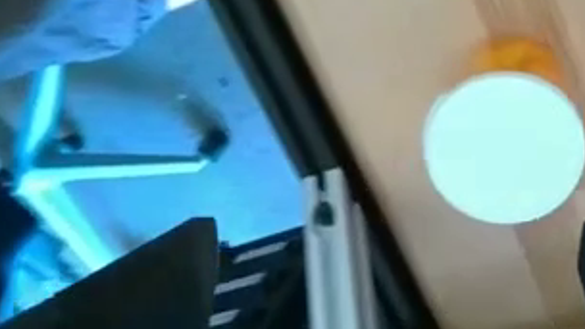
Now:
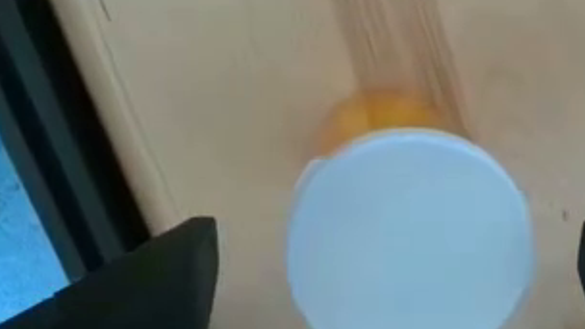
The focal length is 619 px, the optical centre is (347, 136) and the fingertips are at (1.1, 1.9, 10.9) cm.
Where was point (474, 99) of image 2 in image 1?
[578, 35]
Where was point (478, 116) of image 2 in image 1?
[582, 48]
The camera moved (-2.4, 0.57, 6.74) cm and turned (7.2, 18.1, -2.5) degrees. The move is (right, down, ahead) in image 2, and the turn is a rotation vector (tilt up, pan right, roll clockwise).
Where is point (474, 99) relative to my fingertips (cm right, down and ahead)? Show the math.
Same point in image 1: (578, 35)
Lens distortion: small
Corrected for the turn = (578, 35) rotated by (-7.2, -18.1, 2.5) degrees = (373, 123)
Disparity in x = 373 - 474 = -101 px
Pixels from centre = 373 - 347 = 26 px
Depth = (focal length × move right - pixels from centre × move ahead) / disparity = (619 × (-2.4) - 26 × 6.74) / (-101) = (-1485.6 - 175.24) / (-101) = -1660.84 / (-101) = 16.4 cm
Right of the camera = (x - centre x) × depth / focal length = (474 - 347) × 16.4 / 619 = 3.4 cm
Down from the camera = (y - centre y) × depth / focal length = (99 - 136) × 16.4 / 619 = -1.0 cm
From the fingertips = (right, down, depth) - fingertips = (3.4, -1.0, 16.4) - (1.1, 1.9, 10.9) = (2.3, -2.9, 5.5) cm
Would the fingertips close on that exact spot? no
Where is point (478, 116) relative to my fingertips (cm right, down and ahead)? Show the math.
Same point in image 1: (582, 48)
Lens distortion: small
Corrected for the turn = (582, 48) rotated by (-7.2, -18.1, 2.5) degrees = (376, 136)
Disparity in x = 376 - 478 = -102 px
Pixels from centre = 376 - 347 = 29 px
Depth = (focal length × move right - pixels from centre × move ahead) / disparity = (619 × (-2.4) - 29 × 6.74) / (-102) = (-1485.6 - 195.46) / (-102) = -1681.06 / (-102) = 16.5 cm
Right of the camera = (x - centre x) × depth / focal length = (478 - 347) × 16.5 / 619 = 3.5 cm
Down from the camera = (y - centre y) × depth / focal length = (116 - 136) × 16.5 / 619 = -0.5 cm
From the fingertips = (right, down, depth) - fingertips = (3.5, -0.5, 16.5) - (1.1, 1.9, 10.9) = (2.4, -2.4, 5.6) cm
Would the fingertips close on that exact spot? no
